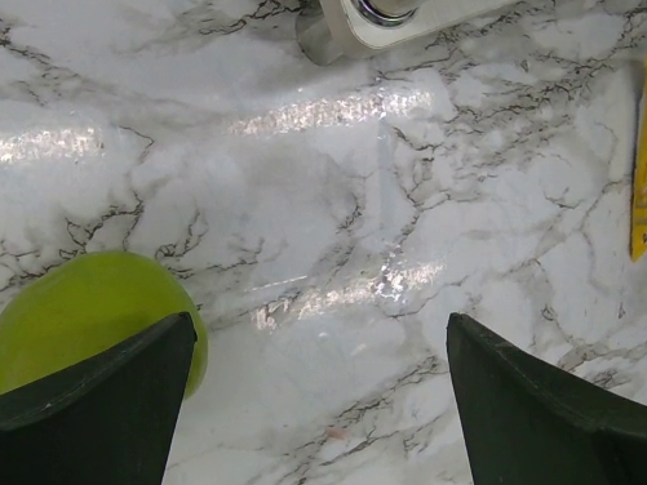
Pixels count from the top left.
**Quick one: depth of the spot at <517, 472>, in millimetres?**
91 millimetres

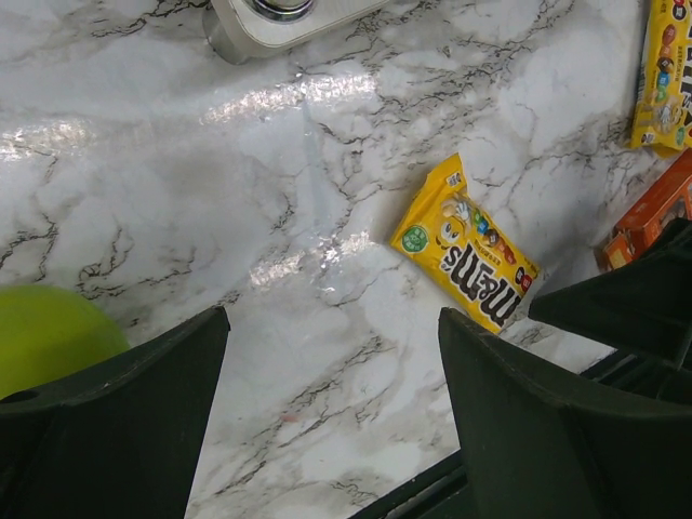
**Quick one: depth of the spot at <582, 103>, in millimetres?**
311 millimetres

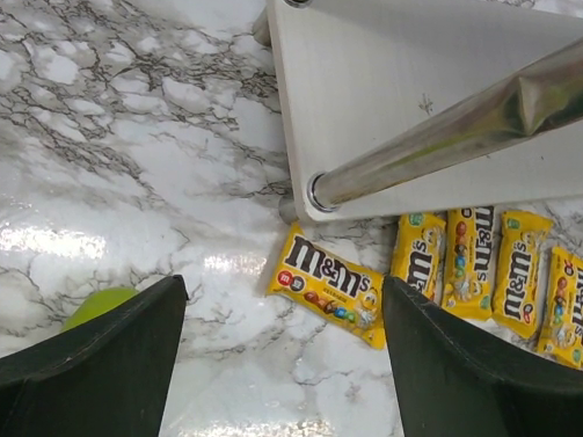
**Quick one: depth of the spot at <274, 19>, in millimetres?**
346 millimetres

